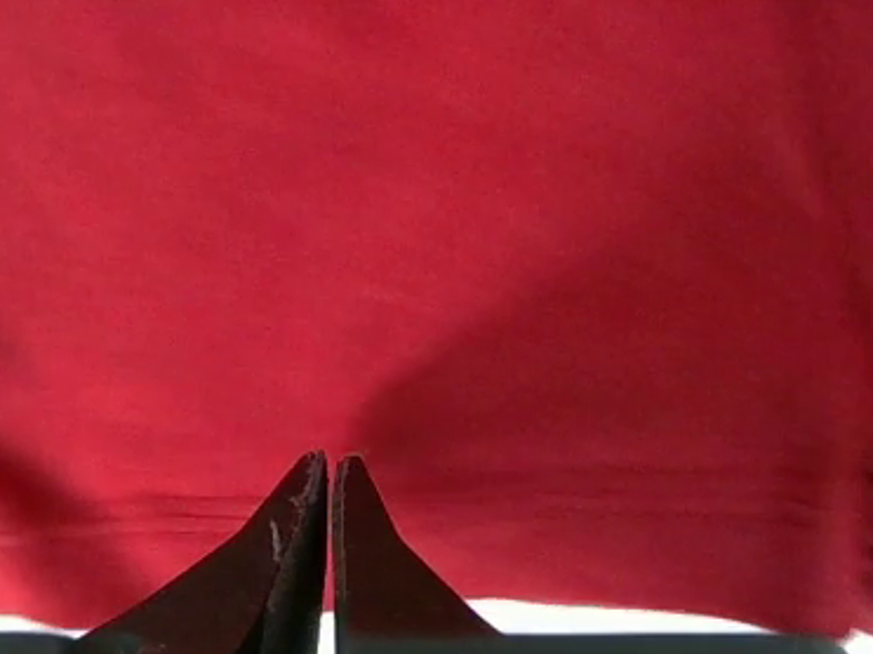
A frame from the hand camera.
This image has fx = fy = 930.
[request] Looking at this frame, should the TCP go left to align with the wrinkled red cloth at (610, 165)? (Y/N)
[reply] N
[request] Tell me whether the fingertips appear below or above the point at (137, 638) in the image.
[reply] above
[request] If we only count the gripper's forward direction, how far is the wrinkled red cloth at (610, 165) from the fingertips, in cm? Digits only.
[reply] 1.1
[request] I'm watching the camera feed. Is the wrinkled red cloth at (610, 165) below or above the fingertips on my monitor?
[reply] above
